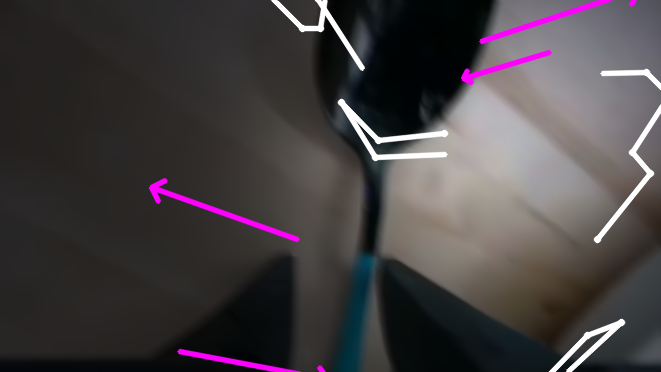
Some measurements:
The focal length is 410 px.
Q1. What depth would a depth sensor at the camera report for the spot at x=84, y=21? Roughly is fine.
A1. 0.08 m

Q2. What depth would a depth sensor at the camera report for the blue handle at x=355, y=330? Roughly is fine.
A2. 0.12 m

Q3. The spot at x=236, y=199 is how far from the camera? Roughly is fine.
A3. 0.10 m

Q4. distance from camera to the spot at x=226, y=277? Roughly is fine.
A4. 0.11 m

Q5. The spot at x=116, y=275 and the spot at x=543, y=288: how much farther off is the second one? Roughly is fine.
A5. 0.02 m

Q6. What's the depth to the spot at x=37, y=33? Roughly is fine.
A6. 0.08 m

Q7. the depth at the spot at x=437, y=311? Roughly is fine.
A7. 0.08 m

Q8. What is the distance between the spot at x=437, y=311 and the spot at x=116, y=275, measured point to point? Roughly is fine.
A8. 0.08 m

